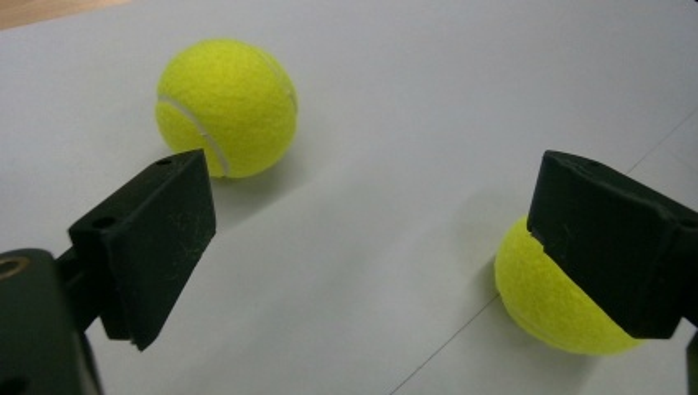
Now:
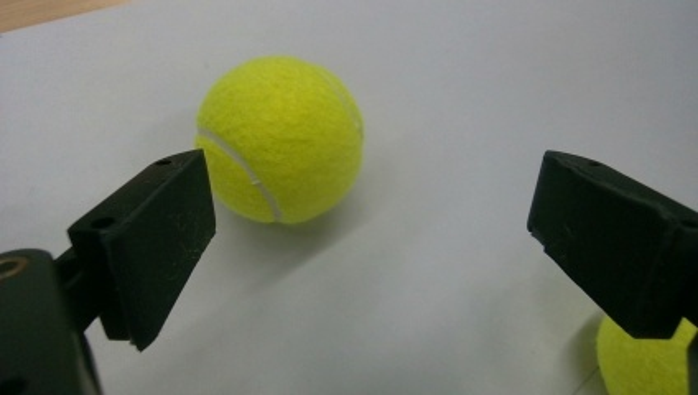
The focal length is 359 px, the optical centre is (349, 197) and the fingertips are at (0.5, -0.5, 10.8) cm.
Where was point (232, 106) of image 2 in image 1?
[183, 73]
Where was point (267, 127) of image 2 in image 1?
[210, 88]
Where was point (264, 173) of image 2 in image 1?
[209, 125]
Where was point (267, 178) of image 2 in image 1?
[212, 129]
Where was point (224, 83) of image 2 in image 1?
[177, 57]
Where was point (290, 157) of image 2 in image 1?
[230, 111]
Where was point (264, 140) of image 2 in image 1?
[208, 98]
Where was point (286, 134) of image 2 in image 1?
[226, 93]
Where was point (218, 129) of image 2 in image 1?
[172, 92]
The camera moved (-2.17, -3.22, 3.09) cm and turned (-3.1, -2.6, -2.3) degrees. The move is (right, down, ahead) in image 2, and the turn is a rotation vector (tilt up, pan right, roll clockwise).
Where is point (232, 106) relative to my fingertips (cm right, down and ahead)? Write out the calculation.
Same point in image 1: (183, 73)
Lens distortion: small
Corrected for the turn = (183, 73) rotated by (3.1, 2.6, 2.3) degrees = (205, 47)
Shift in y = 47 − 106 = -59 px
Pixels from centre = 47 − 197 = -150 px
Depth = (focal length × move down − pixels from centre × move ahead) / shift = (359 × (-3.22) − (-150) × 3.09) / (-59) = (-1155.98 − (-463.5)) / (-59) = -692.48 / (-59) = 11.7 cm
Right of the camera = (x − centre x) × depth / focal length = (232 − 349) × 11.7 / 359 = -3.8 cm
Down from the camera = (y − centre y) × depth / focal length = (106 − 197) × 11.7 / 359 = -3.0 cm
From the fingertips = (right, down, depth) − fingertips = (-3.8, -3.0, 11.7) − (0.5, -0.5, 10.8) = (-4.3, -2.5, 0.9) cm
Between the fingers? no
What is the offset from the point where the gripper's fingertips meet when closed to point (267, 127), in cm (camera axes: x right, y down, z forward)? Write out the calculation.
Same point in image 1: (210, 88)
Lens distortion: small
Corrected for the turn = (210, 88) rotated by (3.1, 2.6, 2.3) degrees = (231, 63)
Shift in y = 63 − 127 = -64 px
Pixels from centre = 63 − 197 = -134 px
Depth = (focal length × move down − pixels from centre × move ahead) / shift = (359 × (-3.22) − (-134) × 3.09) / (-64) = (-1155.98 − (-414.06)) / (-64) = -741.92 / (-64) = 11.6 cm
Right of the camera = (x − centre x) × depth / focal length = (267 − 349) × 11.6 / 359 = -2.6 cm
Down from the camera = (y − centre y) × depth / focal length = (127 − 197) × 11.6 / 359 = -2.3 cm
From the fingertips = (right, down, depth) − fingertips = (-2.6, -2.3, 11.6) − (0.5, -0.5, 10.8) = (-3.1, -1.8, 0.8) cm
Between the fingers? maybe
